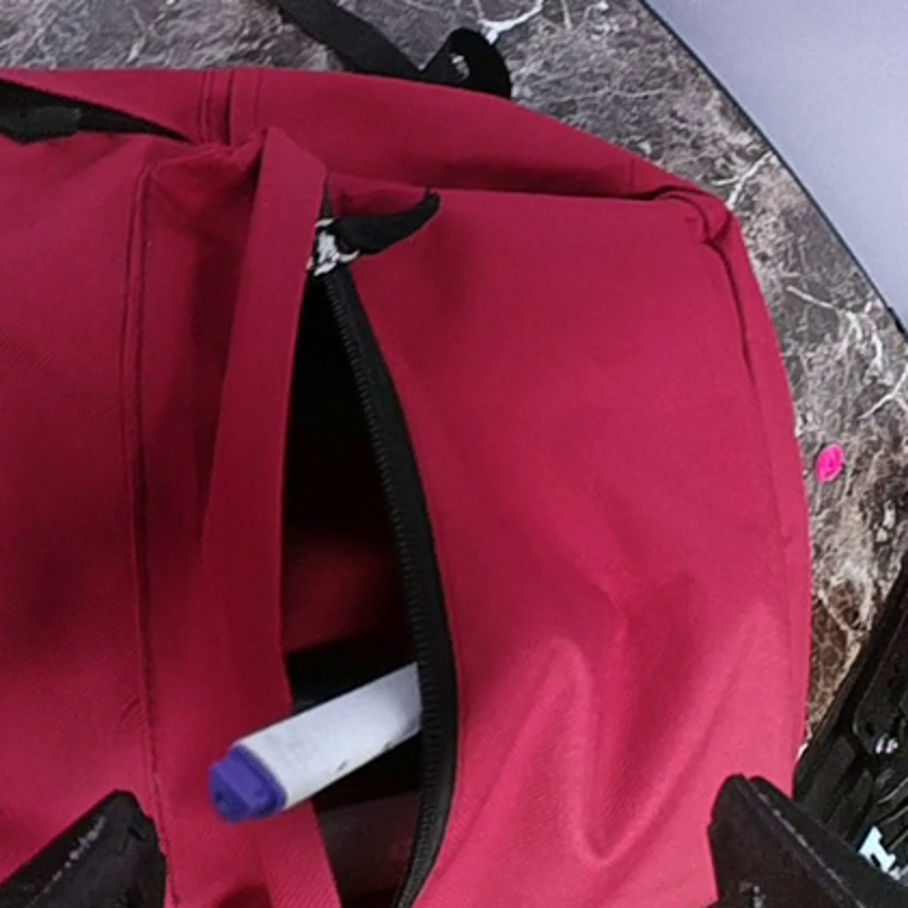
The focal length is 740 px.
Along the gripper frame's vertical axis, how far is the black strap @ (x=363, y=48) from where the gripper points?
Up 12.7 cm.
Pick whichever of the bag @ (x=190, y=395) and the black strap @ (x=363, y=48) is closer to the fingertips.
The bag.
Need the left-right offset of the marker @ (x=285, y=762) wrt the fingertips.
Left 2.4 cm.
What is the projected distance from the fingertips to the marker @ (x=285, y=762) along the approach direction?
1.4 cm.
